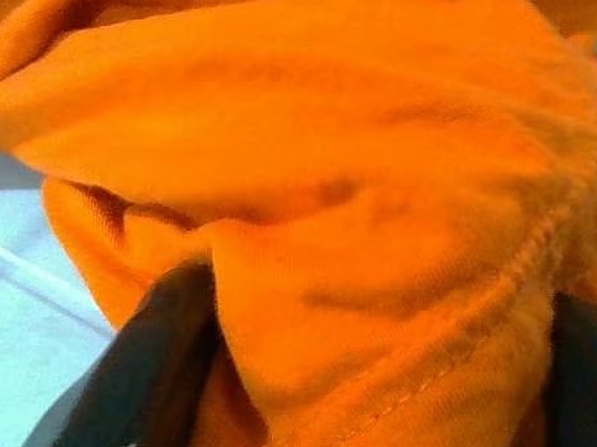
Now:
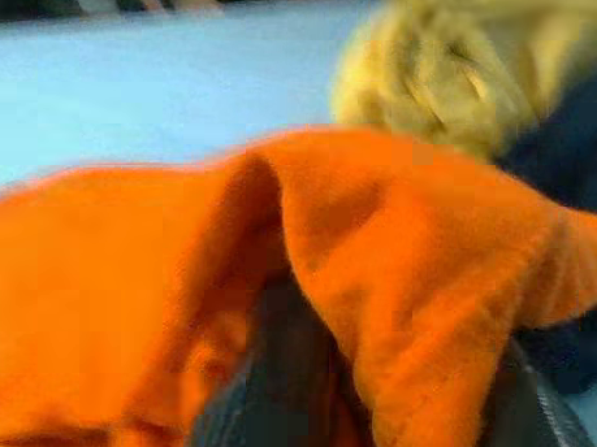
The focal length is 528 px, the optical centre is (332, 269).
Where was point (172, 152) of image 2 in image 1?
out of view
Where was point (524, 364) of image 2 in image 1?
on the gripper
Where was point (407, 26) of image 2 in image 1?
out of view
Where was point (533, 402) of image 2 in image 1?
on the gripper
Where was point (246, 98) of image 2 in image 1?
out of view
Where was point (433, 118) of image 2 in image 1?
out of view
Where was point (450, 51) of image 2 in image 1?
out of view
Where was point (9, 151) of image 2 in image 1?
out of view
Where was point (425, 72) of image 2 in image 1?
out of view
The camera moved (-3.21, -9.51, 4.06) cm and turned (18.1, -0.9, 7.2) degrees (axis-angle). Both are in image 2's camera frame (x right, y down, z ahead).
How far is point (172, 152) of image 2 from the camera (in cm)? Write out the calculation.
In image 1: out of view, so can't triangulate
Estimated depth ≈ 34.1 cm
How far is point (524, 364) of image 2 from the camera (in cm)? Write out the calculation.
In image 1: it moves with the camera, so can't triangulate
Estimated depth ≈ 6.2 cm
